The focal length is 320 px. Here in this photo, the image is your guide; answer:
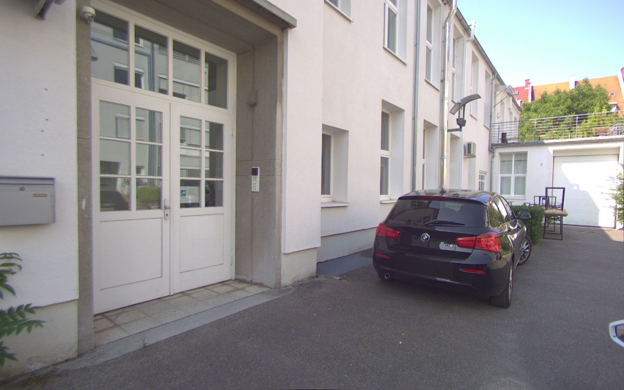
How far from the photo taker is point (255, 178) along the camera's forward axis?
451cm

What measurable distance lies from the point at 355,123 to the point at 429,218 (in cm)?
354

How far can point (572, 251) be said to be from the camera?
7.36 meters

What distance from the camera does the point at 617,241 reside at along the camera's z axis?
911 cm

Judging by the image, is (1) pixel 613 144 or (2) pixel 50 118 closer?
(2) pixel 50 118

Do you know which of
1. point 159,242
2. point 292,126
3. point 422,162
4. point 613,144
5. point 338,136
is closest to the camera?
point 159,242

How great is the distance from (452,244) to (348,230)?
329cm

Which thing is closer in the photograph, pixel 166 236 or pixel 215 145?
pixel 166 236

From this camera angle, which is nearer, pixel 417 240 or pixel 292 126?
pixel 417 240

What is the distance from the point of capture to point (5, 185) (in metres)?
2.14

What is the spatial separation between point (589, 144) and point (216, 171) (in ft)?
58.7

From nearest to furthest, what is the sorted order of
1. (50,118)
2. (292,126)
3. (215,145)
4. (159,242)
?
(50,118) < (159,242) < (292,126) < (215,145)

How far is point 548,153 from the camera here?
53.2 feet

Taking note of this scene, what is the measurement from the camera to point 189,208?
4209 mm

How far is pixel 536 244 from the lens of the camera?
8.32 m

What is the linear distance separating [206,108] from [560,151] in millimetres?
18435

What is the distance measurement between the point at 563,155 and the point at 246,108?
59.1 ft

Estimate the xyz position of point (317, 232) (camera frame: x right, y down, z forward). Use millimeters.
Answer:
(48, 529, 4964)

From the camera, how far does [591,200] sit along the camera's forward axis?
15.7m

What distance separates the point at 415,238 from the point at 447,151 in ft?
34.5

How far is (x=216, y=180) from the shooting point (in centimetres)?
480

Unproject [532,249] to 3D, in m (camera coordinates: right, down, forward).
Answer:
(5.11, 1.18, 7.50)

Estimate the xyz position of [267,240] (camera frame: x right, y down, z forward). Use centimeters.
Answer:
(-64, 56, 436)
